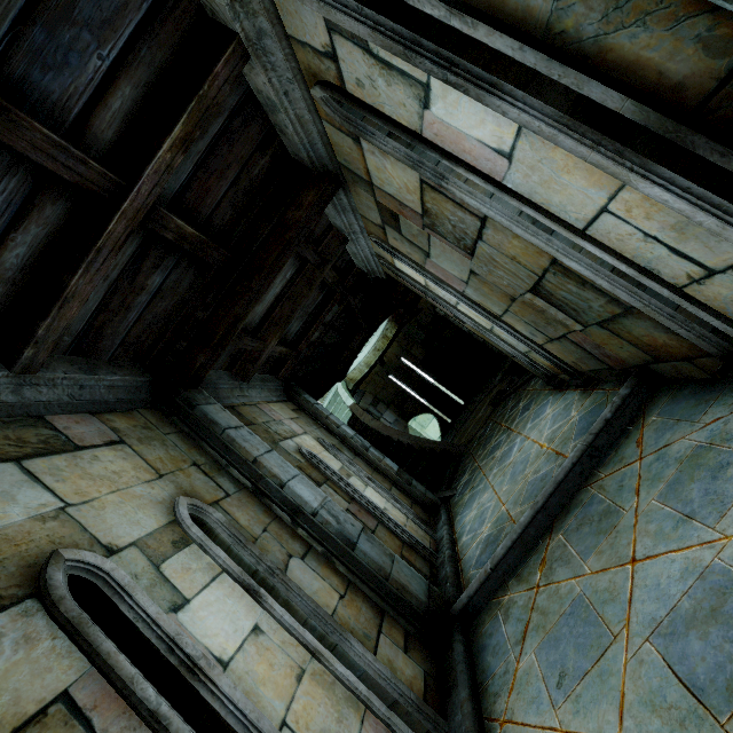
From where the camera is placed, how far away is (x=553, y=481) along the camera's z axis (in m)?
3.59

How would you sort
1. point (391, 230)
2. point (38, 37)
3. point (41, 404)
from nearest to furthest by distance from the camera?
point (38, 37)
point (41, 404)
point (391, 230)

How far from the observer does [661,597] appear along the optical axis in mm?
1976

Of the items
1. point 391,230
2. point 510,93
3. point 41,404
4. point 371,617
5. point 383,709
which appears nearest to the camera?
point 510,93

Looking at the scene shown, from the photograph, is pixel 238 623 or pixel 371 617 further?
pixel 371 617

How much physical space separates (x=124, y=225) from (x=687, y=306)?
3765 millimetres

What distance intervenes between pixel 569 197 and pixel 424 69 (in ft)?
3.46

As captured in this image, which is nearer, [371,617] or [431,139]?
[431,139]

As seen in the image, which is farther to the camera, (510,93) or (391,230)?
(391,230)

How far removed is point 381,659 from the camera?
9.23 ft

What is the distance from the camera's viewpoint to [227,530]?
290 cm

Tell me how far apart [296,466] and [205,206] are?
3.23 m

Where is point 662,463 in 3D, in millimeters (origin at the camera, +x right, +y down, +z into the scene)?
(2149, 702, 2660)

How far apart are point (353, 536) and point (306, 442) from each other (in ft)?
7.86

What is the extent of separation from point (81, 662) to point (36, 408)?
1.93 m

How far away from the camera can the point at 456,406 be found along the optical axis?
1565 cm

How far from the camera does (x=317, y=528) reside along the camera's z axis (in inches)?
146

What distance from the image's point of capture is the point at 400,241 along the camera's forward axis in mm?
4875

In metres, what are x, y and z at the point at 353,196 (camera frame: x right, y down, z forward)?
(-0.16, -2.10, 4.52)

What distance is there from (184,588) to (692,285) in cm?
348

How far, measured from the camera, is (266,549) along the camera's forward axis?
3059 millimetres

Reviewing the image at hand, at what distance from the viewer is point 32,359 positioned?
2.71m

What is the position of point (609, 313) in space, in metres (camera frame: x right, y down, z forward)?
(1.96, -0.43, 2.95)
